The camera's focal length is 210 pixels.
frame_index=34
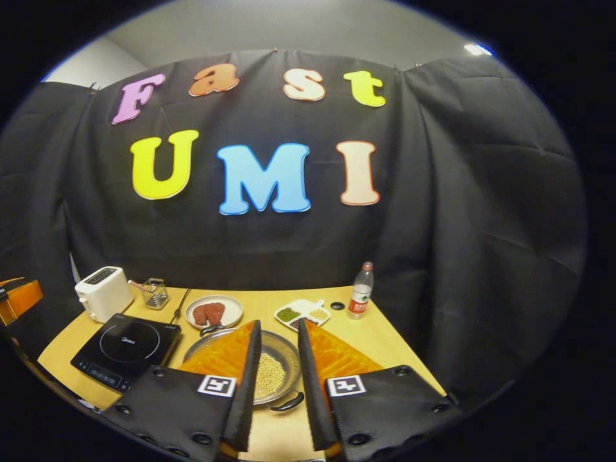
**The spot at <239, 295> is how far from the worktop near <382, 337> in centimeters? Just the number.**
56.0

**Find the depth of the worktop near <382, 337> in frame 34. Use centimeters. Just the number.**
51.2

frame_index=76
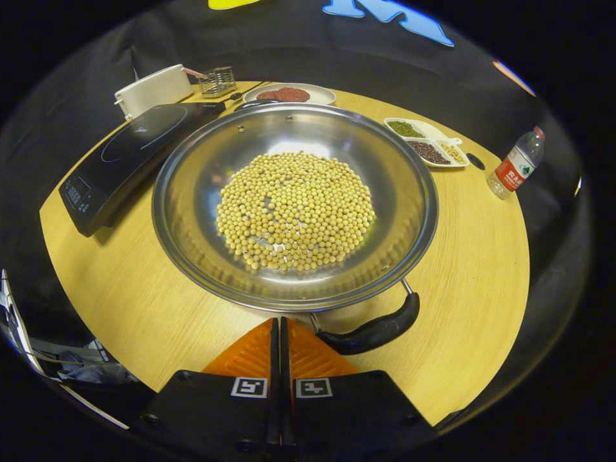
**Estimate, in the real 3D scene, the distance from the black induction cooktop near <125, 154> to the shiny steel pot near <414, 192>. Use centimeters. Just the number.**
40.8

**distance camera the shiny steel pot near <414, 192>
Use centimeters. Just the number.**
18.5

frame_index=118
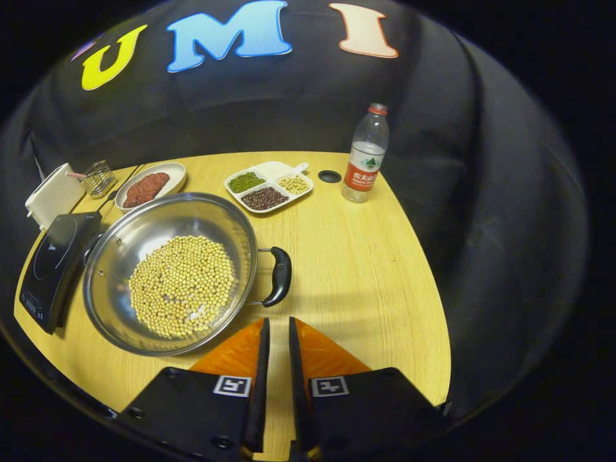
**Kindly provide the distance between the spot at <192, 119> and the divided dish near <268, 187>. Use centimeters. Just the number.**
38.9

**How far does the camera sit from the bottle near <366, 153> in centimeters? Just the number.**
31.8

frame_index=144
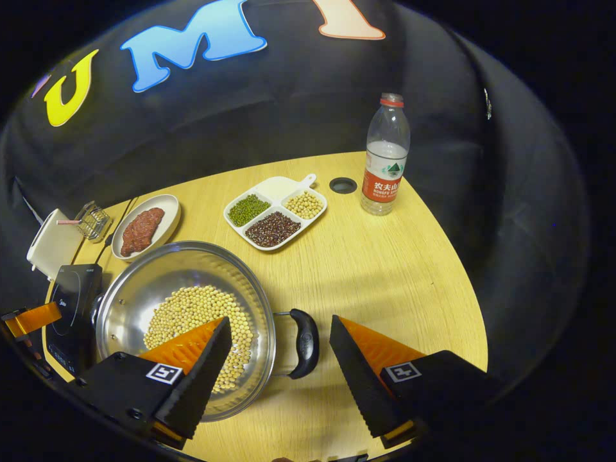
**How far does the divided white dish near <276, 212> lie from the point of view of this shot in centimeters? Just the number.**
36.2

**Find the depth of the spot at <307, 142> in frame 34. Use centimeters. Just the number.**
75.3

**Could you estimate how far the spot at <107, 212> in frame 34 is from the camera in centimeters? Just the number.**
61.6

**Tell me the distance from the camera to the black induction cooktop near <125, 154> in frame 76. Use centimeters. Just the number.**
21.0

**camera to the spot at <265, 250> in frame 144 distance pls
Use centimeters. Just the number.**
31.7

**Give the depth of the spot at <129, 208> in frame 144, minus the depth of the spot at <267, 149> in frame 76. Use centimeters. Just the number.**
22.7

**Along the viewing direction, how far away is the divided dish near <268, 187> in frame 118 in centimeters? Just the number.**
41.8

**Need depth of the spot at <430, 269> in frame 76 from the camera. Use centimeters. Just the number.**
20.2

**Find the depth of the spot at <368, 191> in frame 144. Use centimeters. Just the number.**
31.3

